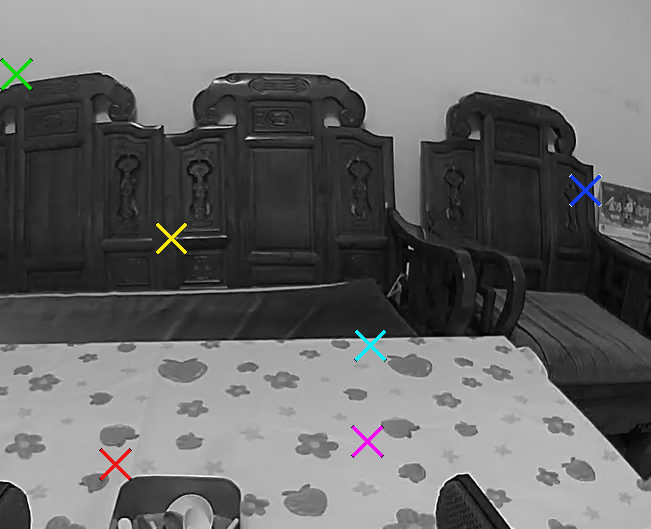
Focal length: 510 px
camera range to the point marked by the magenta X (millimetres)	638
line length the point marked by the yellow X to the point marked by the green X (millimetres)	772
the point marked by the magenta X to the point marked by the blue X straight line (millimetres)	1507
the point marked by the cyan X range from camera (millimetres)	917
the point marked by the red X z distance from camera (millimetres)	540
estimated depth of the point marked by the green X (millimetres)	1349
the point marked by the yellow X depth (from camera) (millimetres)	1475
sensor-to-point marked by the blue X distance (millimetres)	1710
